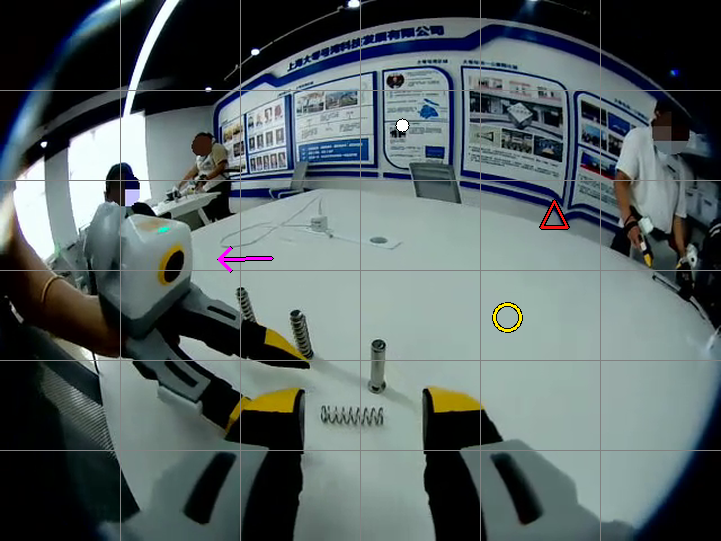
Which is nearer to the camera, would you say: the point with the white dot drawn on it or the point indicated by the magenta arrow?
the point indicated by the magenta arrow
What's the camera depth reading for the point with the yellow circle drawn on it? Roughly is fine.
0.3 m
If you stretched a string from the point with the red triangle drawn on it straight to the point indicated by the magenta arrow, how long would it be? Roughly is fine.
2.3 m
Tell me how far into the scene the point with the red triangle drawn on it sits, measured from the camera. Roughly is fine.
1.5 m
